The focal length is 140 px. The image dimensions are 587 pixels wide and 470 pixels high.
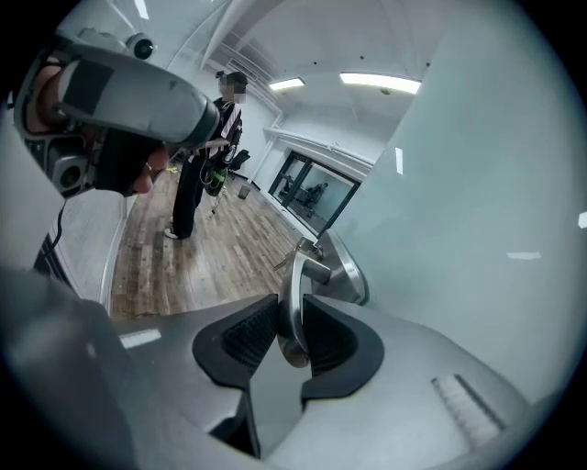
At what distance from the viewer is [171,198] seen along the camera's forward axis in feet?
4.537

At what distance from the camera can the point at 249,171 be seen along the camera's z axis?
388.8 cm

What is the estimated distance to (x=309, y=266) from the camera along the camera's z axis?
0.130m

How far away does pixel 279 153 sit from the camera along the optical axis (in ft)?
11.674

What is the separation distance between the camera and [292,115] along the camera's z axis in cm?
325.2

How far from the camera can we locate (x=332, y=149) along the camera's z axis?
228.7 cm

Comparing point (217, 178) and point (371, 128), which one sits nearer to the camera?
point (217, 178)

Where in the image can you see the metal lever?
(296,274)

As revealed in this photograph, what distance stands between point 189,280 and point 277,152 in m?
3.760

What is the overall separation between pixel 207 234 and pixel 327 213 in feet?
7.606

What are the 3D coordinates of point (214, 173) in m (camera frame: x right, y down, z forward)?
(-0.639, -0.449, 0.968)

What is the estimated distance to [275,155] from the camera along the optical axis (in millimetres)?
3623

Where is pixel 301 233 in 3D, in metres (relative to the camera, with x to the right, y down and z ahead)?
(0.144, 0.068, 2.947)

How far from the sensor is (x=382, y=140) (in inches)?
77.47

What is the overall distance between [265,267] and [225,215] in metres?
1.009

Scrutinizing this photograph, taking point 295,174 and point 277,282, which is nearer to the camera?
point 277,282

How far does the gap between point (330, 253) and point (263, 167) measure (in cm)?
426.7

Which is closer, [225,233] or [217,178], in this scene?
[217,178]
